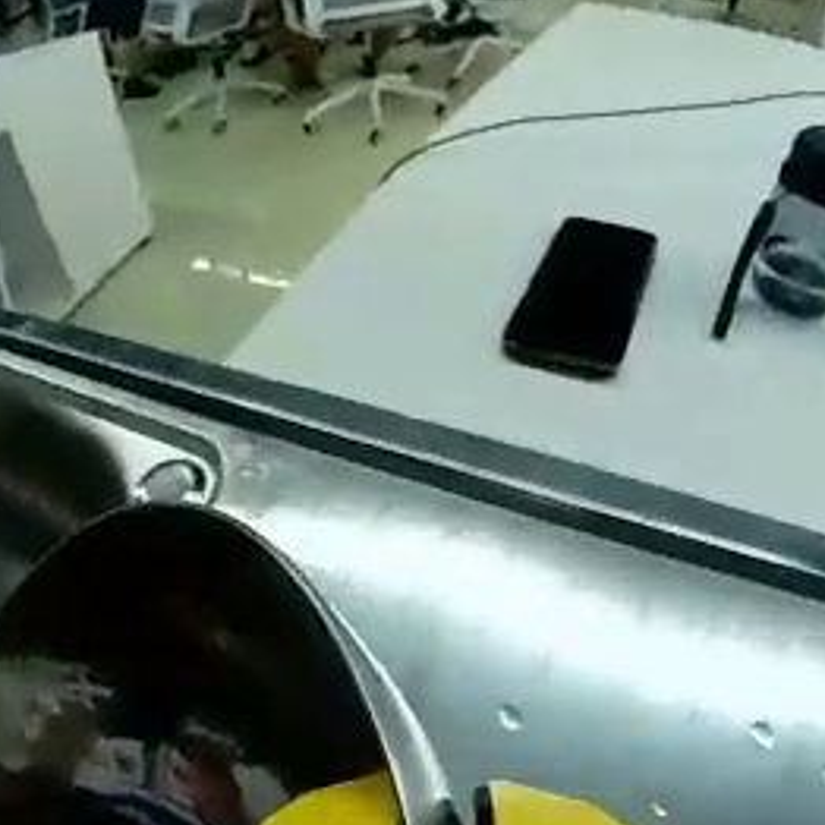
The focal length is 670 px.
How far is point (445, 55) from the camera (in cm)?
287.1
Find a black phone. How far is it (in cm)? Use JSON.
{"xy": [577, 294], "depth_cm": 43.4}
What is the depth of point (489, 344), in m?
0.42
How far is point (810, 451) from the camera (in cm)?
35.3
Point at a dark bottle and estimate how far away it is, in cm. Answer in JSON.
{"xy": [807, 215], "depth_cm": 37.8}
